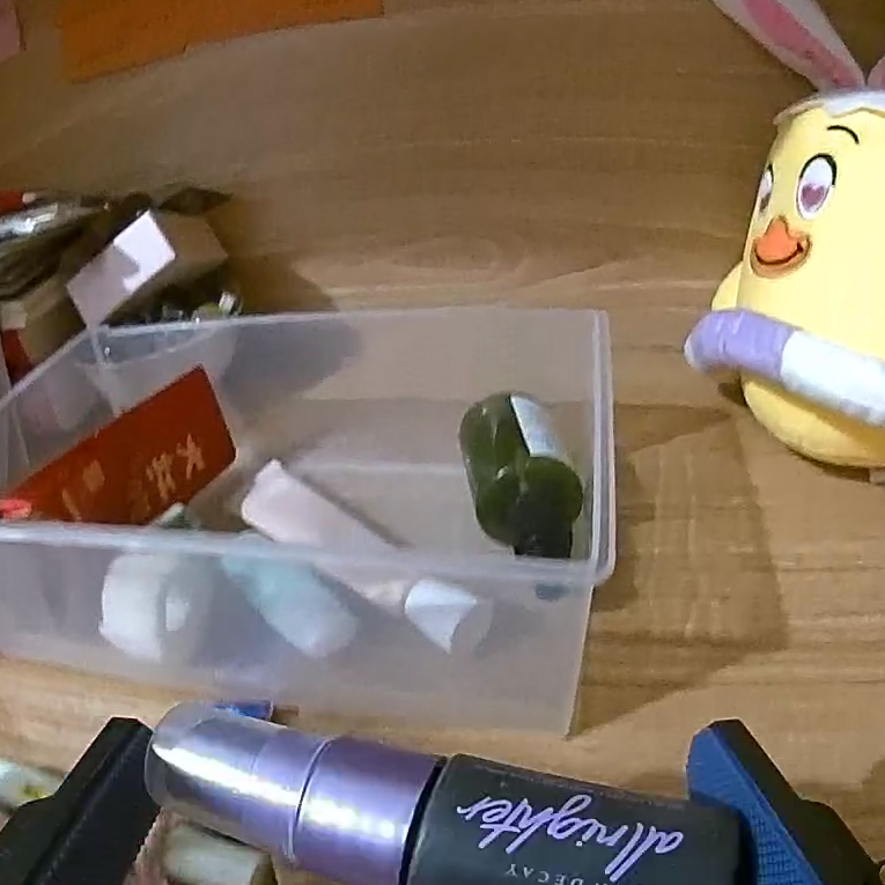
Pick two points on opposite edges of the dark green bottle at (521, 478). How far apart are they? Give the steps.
Actual size ≈ 3.8 cm
Edges: (471, 490), (572, 466)
Apparent size = √((572 − 471)² + (490 − 466)²) = 104 px
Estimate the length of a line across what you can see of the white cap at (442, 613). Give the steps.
Actual size ≈ 2.4 cm
Edges: (406, 594), (485, 636)
Apparent size = √((485 − 406)² + (636 − 594)²) = 89 px
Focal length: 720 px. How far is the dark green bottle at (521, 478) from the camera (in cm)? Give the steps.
Distance from the camera = focal length × actual size ÷ apparent size = 720 × 3.8 ÷ 104 = 26.3 cm
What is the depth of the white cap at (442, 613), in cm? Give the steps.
Distance from the camera = focal length × actual size ÷ apparent size = 720 × 2.4 ÷ 89 = 19.4 cm
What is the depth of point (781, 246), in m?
0.257
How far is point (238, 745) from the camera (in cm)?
10.3
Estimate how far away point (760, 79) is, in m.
0.292
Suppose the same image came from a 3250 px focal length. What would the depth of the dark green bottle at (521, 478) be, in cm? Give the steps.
Distance from the camera = focal length × actual size ÷ apparent size = 3250 × 3.8 ÷ 104 = 118.8 cm
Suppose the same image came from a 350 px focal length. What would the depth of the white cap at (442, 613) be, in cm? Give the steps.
Distance from the camera = focal length × actual size ÷ apparent size = 350 × 2.4 ÷ 89 = 9.4 cm
